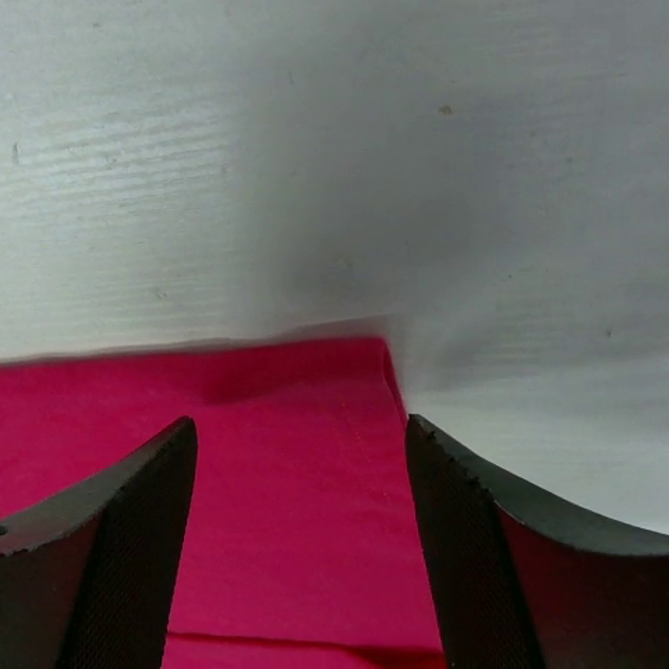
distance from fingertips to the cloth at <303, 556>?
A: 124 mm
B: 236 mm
A
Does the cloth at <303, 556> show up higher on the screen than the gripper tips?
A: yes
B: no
B
